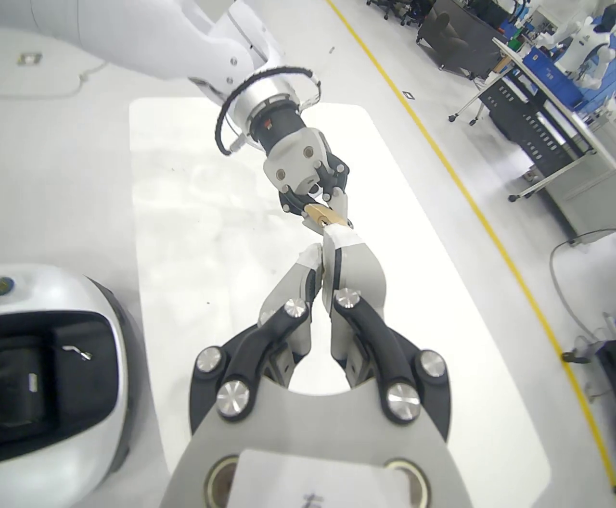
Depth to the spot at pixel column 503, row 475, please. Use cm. About 34.9cm.
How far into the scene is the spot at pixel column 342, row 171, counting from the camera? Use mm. About 236mm.
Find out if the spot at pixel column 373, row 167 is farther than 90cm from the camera Nope.
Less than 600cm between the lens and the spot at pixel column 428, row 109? Yep.
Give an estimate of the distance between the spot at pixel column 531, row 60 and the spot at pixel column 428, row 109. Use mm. About 971mm.
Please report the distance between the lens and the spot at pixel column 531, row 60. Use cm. About 192.3cm.
